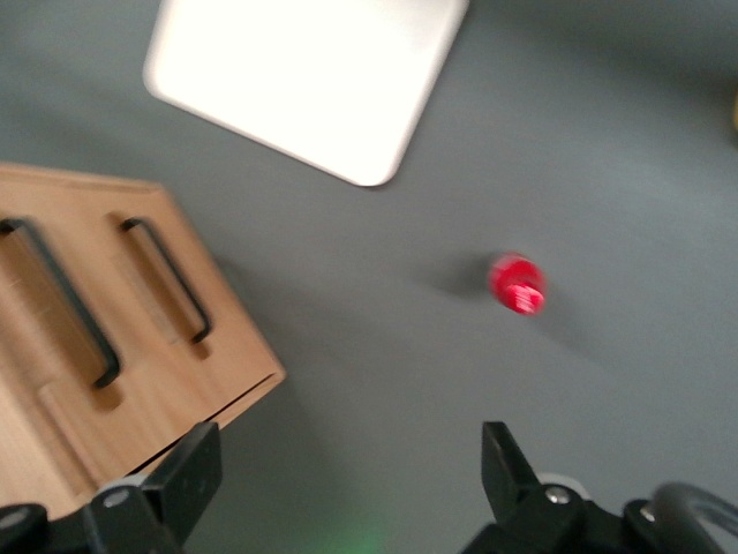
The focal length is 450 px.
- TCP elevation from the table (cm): 44.1
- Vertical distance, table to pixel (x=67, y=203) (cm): 18.8
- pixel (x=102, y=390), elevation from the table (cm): 27.8
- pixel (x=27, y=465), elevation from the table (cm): 34.4
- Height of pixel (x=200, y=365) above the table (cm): 14.8
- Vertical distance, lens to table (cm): 58.0
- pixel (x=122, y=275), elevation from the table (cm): 17.7
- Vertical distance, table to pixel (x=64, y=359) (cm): 29.3
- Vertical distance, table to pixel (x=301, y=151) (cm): 0.0
